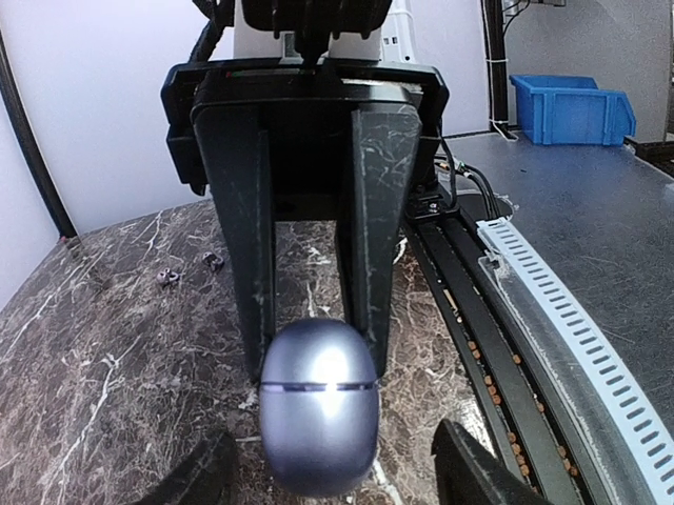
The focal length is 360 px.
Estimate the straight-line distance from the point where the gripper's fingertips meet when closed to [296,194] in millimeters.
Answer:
91

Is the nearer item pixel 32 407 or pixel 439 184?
pixel 32 407

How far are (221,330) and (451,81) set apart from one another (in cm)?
61.3

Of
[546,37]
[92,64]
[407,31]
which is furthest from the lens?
[546,37]

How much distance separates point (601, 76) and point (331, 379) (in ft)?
3.783

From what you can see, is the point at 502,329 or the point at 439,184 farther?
the point at 439,184

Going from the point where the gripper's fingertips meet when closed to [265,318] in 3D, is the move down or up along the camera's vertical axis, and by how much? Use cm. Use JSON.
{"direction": "up", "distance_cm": 3.8}

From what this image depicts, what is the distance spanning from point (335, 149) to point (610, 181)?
1.759 feet

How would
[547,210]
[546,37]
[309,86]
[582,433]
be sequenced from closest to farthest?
[309,86] < [582,433] < [547,210] < [546,37]

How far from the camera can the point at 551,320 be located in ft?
0.867

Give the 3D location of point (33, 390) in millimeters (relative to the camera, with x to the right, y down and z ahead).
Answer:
(-340, 158, 298)

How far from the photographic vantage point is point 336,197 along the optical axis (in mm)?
140

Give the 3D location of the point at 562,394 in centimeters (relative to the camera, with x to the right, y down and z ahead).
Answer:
(16.7, 10.0, 20.7)

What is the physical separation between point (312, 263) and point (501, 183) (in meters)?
0.302

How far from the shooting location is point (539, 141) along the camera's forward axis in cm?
57.7

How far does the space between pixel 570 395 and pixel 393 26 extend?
416 millimetres

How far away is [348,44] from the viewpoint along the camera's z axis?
0.112m

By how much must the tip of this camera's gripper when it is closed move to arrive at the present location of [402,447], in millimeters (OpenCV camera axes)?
(47, 74, 120)

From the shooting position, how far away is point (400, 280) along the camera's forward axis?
355 millimetres

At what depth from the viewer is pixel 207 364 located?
306 mm

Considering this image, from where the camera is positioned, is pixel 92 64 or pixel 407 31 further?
pixel 92 64

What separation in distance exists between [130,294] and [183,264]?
8.5 centimetres

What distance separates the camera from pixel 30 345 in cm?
36.9

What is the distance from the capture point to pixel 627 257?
29.8 cm

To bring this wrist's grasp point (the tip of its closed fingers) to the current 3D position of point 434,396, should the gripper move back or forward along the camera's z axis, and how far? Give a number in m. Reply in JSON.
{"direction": "forward", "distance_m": 0.148}

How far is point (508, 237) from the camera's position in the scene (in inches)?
14.59

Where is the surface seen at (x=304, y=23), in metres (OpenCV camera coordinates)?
(-0.006, -0.054, 0.073)
